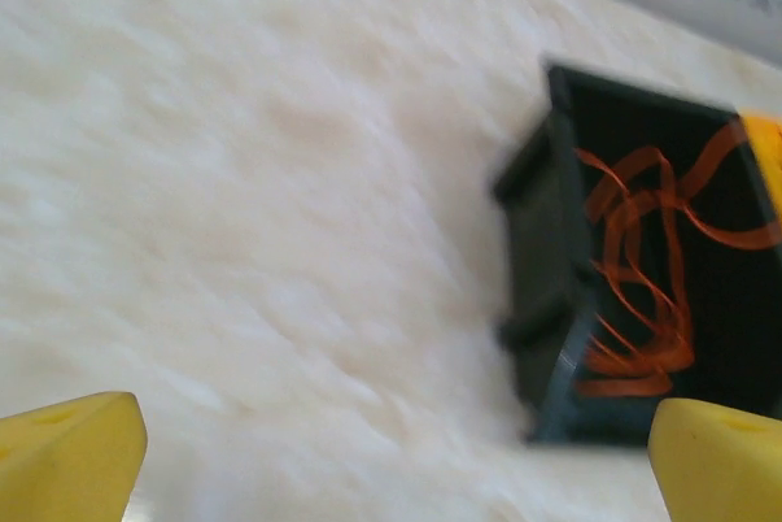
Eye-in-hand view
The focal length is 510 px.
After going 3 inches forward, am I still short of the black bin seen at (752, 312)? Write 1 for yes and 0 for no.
1

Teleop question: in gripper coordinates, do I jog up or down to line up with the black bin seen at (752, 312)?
down

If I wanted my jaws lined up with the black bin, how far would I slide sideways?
right: 6.8 inches

